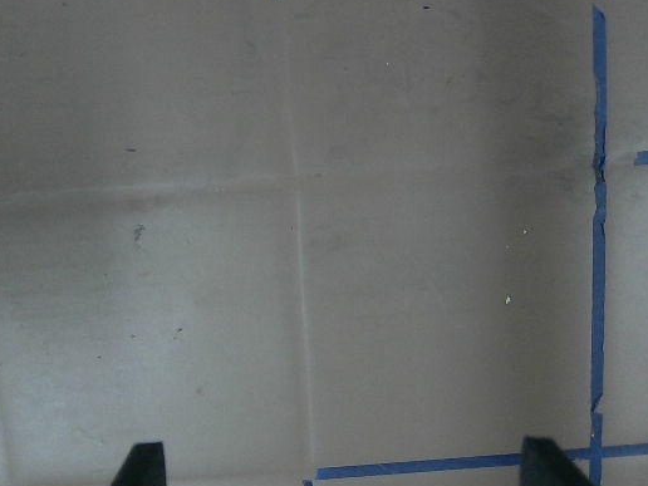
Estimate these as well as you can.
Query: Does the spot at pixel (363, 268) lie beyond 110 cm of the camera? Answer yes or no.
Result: No
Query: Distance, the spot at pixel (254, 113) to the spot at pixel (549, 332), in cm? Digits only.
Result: 29
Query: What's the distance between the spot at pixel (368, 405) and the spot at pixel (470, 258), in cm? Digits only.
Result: 14
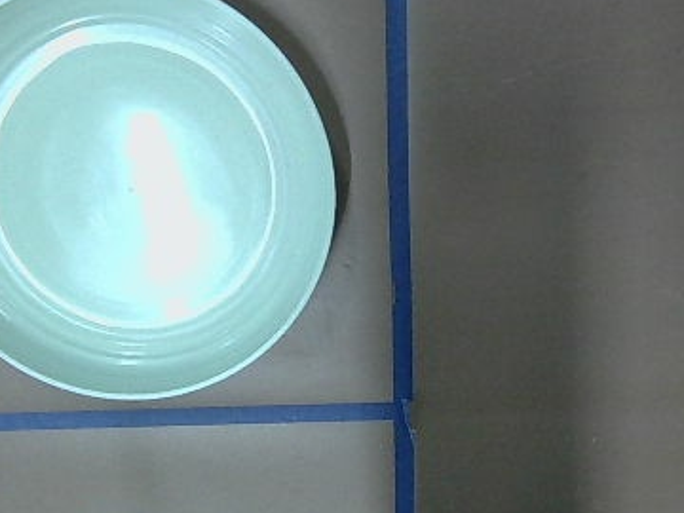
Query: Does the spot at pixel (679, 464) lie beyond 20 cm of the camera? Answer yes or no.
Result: Yes
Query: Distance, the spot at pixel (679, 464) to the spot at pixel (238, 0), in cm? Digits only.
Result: 32
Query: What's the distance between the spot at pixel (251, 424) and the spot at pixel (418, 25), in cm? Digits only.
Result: 22
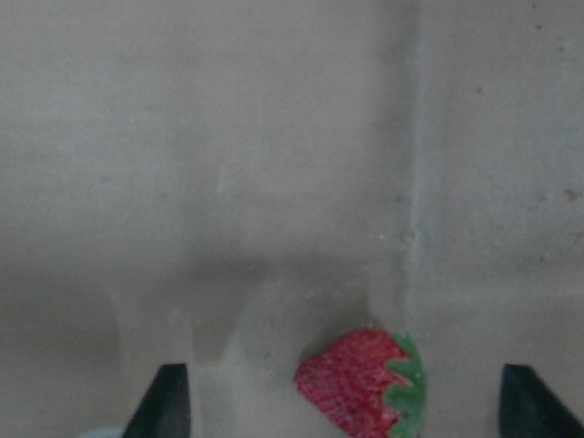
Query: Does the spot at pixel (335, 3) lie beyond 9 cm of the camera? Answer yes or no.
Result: Yes
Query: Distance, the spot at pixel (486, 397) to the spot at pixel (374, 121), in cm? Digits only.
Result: 10
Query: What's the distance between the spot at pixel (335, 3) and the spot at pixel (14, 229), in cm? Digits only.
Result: 11
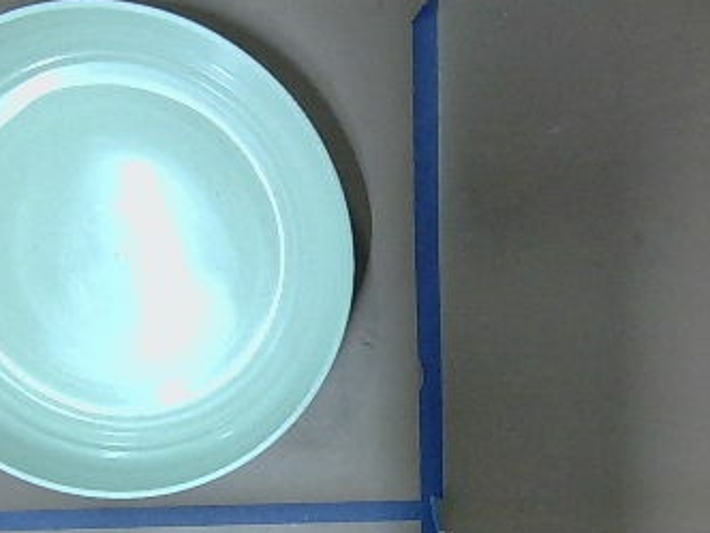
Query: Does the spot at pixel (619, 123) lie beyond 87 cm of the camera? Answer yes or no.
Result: No
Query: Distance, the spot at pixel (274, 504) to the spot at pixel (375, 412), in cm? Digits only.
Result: 6
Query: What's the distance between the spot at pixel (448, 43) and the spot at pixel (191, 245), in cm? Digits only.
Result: 13
